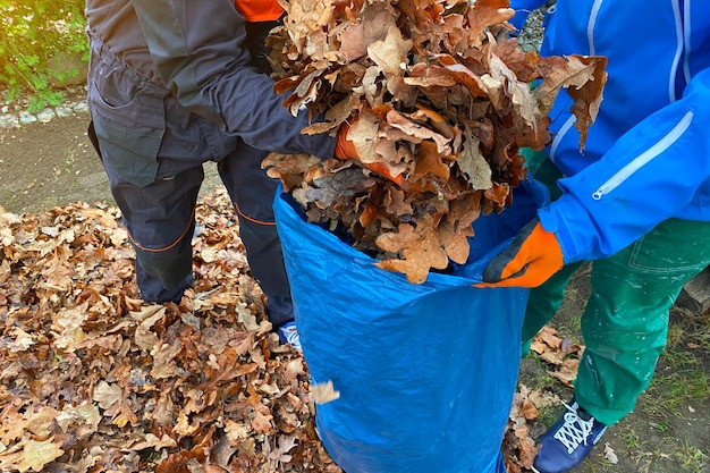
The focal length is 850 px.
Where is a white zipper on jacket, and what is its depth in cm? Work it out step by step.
Position in the image: (644, 158)
Opposite edges: (593, 199), (692, 118)
Span in pixels = √((692 - 593)² + (199 - 118)²) = 128 px
True span ≈ 19.2 cm
Depth = focal length · true span / span in pixels = 850 · 19.2 / 128 = 127.5 cm
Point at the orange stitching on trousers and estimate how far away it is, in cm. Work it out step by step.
Position in the image: (165, 247)
Opposite edges: (140, 248), (194, 217)
Span in pixels = √((194 - 140)² + (248 - 217)²) = 62 px
True span ≈ 14.8 cm
Depth = focal length · true span / span in pixels = 850 · 14.8 / 62 = 202.9 cm
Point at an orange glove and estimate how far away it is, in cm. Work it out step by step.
Position in the image: (525, 260)
Opposite edges: (475, 286), (556, 239)
Span in pixels = √((556 - 475)² + (286 - 239)²) = 94 px
True span ≈ 14.1 cm
Depth = focal length · true span / span in pixels = 850 · 14.1 / 94 = 127.5 cm
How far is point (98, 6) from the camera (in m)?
1.617
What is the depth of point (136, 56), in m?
1.602
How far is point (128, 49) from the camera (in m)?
1.597
